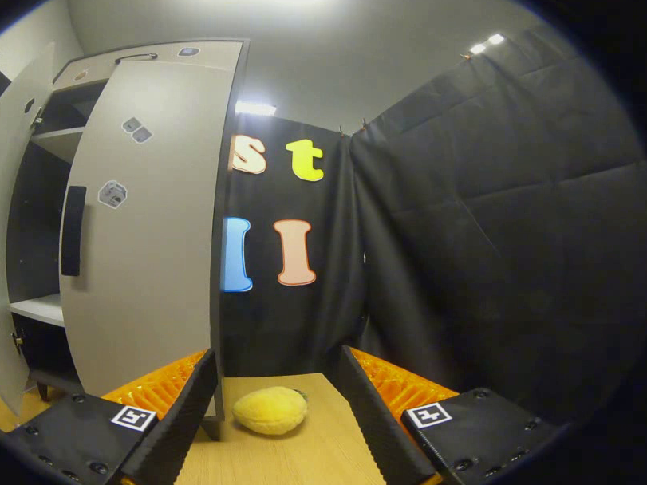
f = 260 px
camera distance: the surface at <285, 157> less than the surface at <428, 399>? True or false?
false

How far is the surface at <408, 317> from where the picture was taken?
89.8 cm

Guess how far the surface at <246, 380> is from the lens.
82.1 cm

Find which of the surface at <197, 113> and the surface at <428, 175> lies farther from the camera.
the surface at <428, 175>

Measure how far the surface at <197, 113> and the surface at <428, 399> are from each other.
50.2 cm

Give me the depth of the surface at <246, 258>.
92.4 cm

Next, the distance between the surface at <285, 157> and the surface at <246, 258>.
53.3 cm

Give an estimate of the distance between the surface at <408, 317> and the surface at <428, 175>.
58.9 cm

